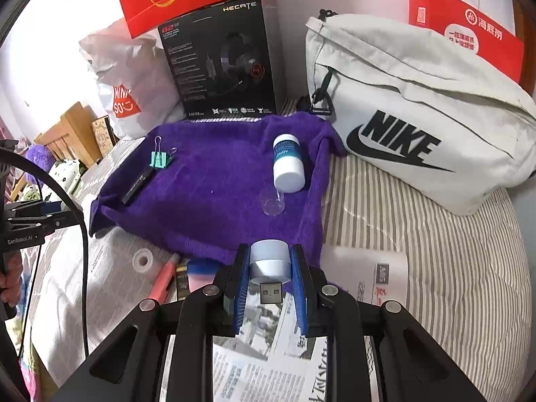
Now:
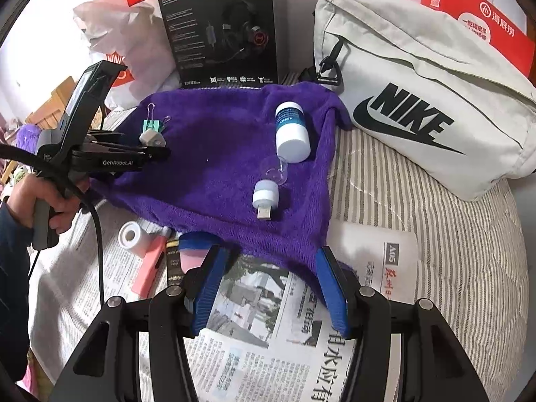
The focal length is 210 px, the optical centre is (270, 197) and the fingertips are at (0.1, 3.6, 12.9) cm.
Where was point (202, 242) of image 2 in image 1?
[208, 268]
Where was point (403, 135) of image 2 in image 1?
[393, 158]
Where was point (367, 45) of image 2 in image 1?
[355, 73]
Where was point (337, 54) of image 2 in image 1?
[327, 85]
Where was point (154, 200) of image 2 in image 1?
[164, 228]
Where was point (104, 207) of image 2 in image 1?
[117, 233]
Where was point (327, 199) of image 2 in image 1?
[320, 224]
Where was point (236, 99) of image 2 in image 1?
[237, 131]
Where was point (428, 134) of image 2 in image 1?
[417, 156]
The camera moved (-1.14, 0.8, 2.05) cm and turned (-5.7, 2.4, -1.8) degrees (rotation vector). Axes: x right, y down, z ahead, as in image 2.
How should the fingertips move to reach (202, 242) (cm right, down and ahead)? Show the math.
Match in image 1: (208, 268)
Lens distortion: small
With the camera's turn undone = (208, 268) rotated by (5.7, -2.4, 1.8) degrees = (198, 244)
Disparity in x = 198 - 202 = -4 px, too small to triangulate
Depth ~ 15.9 cm
Right of the camera ~ -5.4 cm
Down from the camera ~ 3.6 cm
Offset = (right, down, depth) - fingertips = (-5.4, 3.6, 15.9) - (0.1, 3.6, 12.9) = (-5.5, 0.0, 3.0) cm
If I closed now, would that point be between the fingertips? no
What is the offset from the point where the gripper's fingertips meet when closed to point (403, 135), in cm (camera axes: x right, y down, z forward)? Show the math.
Match in image 1: (393, 158)
Lens distortion: too large to triangulate
Depth ~ 19.9 cm
Right of the camera ~ 15.2 cm
Down from the camera ~ -7.1 cm
Offset = (right, down, depth) - fingertips = (15.2, -7.1, 19.9) - (0.1, 3.6, 12.9) = (15.1, -10.7, 7.0) cm
If I closed now, would that point be between the fingertips? no
